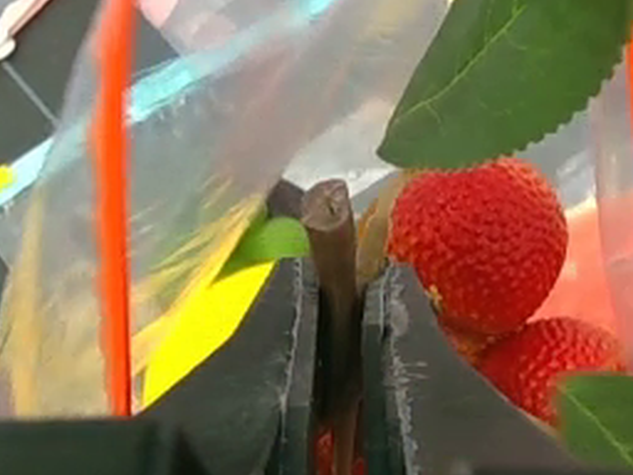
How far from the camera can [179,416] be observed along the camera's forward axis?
0.087 metres

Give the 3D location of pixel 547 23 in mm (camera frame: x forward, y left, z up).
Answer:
(118, -29, 27)

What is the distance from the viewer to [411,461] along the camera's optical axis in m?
0.075

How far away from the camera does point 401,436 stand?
0.274 feet

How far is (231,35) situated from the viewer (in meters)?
0.426

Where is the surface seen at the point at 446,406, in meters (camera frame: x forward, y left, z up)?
(0.089, -0.012, -0.015)

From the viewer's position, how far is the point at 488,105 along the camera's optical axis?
13.2cm

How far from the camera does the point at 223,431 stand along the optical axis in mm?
84

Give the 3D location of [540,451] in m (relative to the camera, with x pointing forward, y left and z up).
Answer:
(0.081, -0.019, -0.018)

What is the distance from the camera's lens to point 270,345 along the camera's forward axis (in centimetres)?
10.7

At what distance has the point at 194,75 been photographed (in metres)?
0.415

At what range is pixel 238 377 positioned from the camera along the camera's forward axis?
3.85 inches
